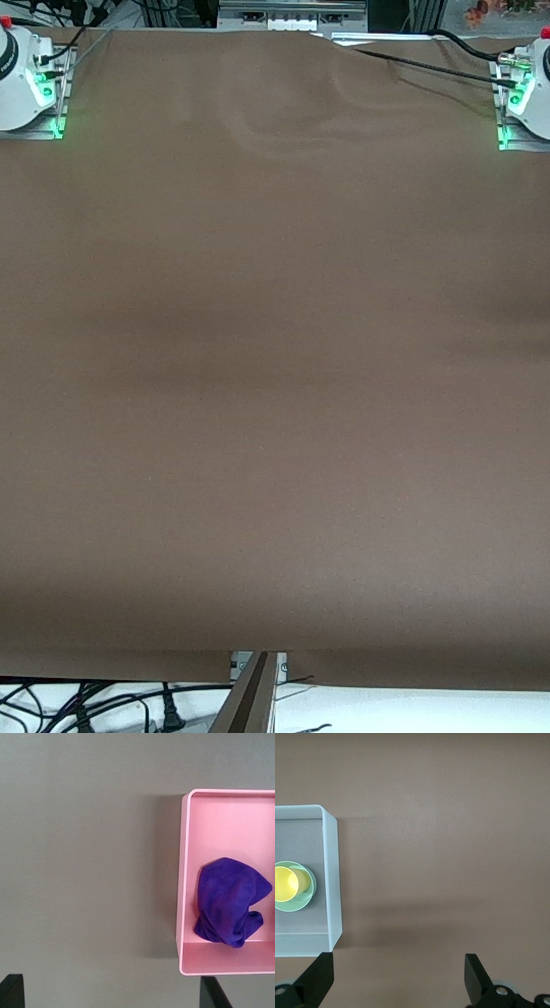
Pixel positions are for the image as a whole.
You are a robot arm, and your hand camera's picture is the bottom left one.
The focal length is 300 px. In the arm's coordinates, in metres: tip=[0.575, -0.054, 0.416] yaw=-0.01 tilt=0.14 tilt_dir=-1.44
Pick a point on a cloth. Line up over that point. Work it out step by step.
Cloth: pixel (231, 900)
Where the gripper would land: (122, 849)
Offset right in the image: about 0.195 m
Offset up in the image: about -0.085 m
Image right, in the arm's axes = (cos(yaw), sin(yaw)) = (cos(-0.01), sin(-0.01)) = (1.000, -0.010)
Image up, in the arm's axes = (-sin(yaw), cos(yaw)) = (0.010, 1.000)
Move = offset right * image right + offset up * image up = 0.195 * (1.000, -0.010) + (-0.085) * (0.010, 1.000) = (0.194, -0.087) m
Goal = tip + move = (0.575, -0.054) + (0.194, -0.087) = (0.769, -0.141) m
Distance to move = sqrt(0.194^2 + (-0.087)^2) = 0.213 m
Lined up before the move (within 0.02 m)? 0.213 >= 0.02, so no
